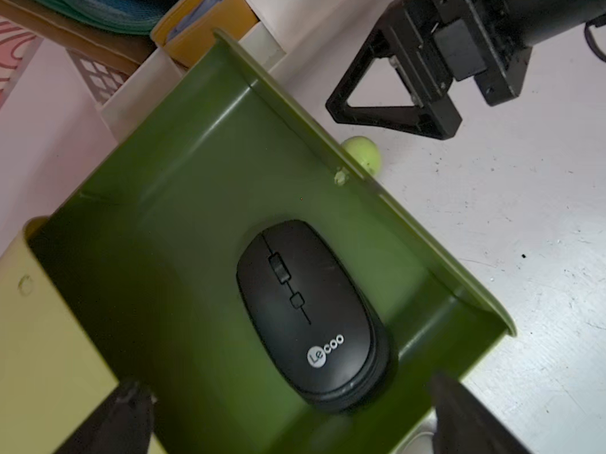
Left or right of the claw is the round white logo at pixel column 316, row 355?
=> right
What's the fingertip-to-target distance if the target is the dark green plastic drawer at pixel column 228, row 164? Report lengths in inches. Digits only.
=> 6.6
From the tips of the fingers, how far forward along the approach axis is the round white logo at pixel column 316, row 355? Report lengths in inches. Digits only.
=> 2.8
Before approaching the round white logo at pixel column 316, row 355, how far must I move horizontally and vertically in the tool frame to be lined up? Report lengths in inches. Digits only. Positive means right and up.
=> 0.6, -2.7
